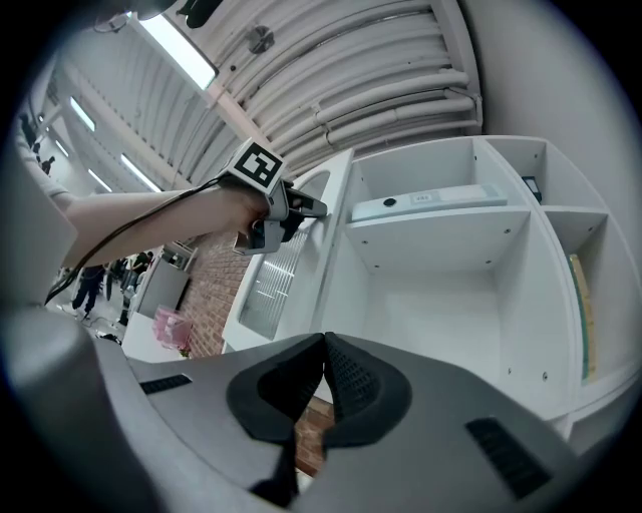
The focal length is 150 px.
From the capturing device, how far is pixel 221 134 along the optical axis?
151.3 cm

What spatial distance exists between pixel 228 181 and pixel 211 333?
141.5cm

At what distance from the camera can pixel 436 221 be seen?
0.875 feet

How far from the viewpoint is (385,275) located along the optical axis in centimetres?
51.7

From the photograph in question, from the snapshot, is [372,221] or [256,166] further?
[372,221]

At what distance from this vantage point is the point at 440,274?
41.6 centimetres

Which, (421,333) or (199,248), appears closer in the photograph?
(421,333)

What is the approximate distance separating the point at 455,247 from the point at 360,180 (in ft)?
1.324

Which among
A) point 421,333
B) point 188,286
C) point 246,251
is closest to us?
point 246,251

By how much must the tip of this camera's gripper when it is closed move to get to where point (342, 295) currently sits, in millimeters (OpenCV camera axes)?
(55, 48, 256)

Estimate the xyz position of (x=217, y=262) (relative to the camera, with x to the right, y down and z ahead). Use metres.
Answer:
(-1.371, 0.105, 1.725)

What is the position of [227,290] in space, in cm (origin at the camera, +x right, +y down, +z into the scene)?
(-87.5, 33.1, 122.8)

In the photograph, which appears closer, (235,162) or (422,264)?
(235,162)

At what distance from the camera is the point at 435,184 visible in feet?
1.614

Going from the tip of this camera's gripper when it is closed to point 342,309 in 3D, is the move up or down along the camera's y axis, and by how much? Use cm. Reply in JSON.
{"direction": "down", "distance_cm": 8.4}

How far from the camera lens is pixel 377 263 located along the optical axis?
473mm

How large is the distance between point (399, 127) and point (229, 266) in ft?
6.561

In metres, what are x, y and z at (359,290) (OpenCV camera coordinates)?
(0.113, 0.113, 0.457)

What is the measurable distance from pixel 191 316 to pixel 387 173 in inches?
91.91

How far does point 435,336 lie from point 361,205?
1.404ft

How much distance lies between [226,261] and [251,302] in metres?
1.498

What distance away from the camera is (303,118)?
1270 mm

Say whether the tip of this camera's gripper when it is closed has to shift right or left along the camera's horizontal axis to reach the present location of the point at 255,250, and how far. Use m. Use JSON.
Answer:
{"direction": "left", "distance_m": 0.098}

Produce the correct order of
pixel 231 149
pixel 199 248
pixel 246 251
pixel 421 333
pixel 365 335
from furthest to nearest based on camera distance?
pixel 199 248 → pixel 231 149 → pixel 365 335 → pixel 421 333 → pixel 246 251

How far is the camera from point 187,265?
2461 mm

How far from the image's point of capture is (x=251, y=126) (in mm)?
1318

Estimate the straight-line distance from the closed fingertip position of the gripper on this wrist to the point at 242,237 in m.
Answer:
0.190
